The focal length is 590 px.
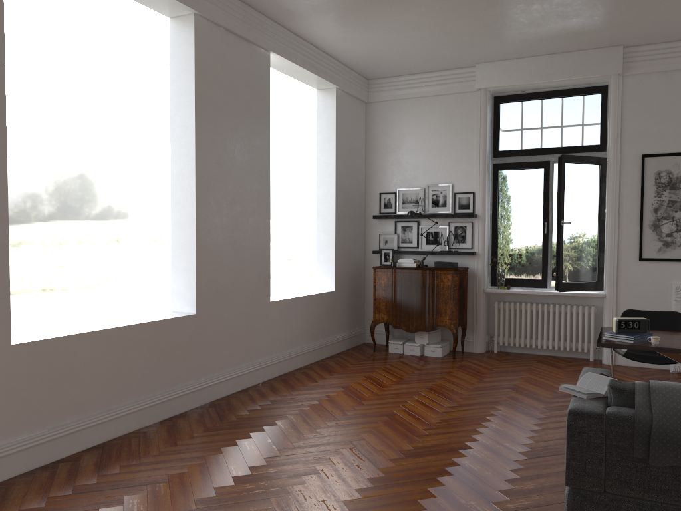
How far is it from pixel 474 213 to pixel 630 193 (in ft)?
6.36

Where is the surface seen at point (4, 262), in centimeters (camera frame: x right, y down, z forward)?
(-218, -4, 383)

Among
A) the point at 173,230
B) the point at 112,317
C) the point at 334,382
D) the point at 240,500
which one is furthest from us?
the point at 112,317

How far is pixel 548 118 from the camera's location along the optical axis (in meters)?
8.07

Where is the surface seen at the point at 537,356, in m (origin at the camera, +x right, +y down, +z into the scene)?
(2.70, 1.21, 8.10)

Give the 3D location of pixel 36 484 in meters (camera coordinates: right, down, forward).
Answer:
(-1.95, 1.39, 3.78)

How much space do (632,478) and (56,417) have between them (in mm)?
3740

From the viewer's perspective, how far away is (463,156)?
27.3 feet

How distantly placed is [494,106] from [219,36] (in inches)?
168

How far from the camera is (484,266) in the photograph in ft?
27.1

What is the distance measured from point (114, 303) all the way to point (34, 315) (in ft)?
9.74

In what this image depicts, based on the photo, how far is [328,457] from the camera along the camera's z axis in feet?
14.1

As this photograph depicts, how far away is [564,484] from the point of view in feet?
12.6

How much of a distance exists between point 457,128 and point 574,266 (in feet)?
8.18

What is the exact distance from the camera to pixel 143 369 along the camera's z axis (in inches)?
195

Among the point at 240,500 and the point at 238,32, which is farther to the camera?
the point at 238,32

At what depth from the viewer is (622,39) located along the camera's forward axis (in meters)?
7.06

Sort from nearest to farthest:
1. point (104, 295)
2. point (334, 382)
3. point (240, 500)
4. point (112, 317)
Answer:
point (240, 500), point (334, 382), point (112, 317), point (104, 295)

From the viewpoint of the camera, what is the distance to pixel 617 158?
7.43 m

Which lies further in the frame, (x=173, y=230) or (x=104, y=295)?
(x=104, y=295)

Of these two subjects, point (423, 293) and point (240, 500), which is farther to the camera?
point (423, 293)

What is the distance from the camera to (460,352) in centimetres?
836

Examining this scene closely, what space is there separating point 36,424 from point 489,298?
20.6 feet
